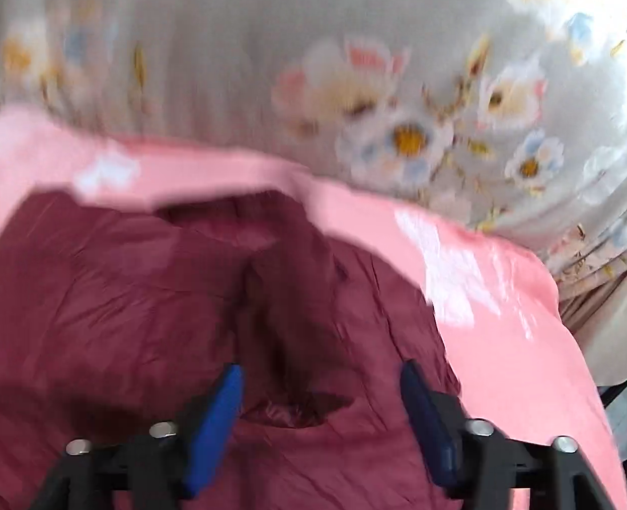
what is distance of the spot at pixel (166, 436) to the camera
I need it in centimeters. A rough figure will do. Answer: The depth is 7 centimeters.
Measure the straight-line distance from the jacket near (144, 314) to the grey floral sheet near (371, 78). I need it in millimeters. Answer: ~448 millimeters
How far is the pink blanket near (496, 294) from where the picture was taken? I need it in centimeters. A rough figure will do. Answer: It's 57 centimeters away.
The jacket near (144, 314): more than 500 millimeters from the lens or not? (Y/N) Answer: N
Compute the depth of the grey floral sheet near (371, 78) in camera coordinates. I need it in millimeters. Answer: Roughly 427 millimeters.
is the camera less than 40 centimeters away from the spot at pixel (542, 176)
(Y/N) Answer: N
